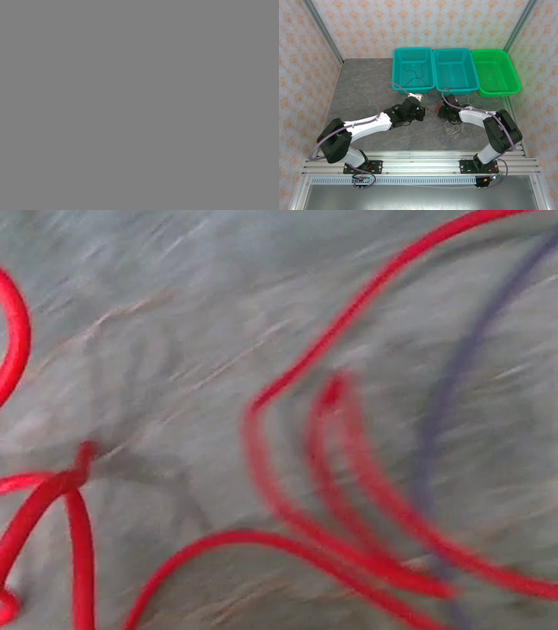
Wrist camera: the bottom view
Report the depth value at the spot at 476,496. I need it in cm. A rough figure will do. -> around 9 cm
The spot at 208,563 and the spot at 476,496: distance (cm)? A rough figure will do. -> around 4 cm
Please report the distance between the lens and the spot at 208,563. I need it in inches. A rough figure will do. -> around 4 in
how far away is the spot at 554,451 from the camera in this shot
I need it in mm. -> around 85 mm
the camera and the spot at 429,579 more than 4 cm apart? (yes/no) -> yes
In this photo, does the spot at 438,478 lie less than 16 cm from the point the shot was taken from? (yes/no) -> yes
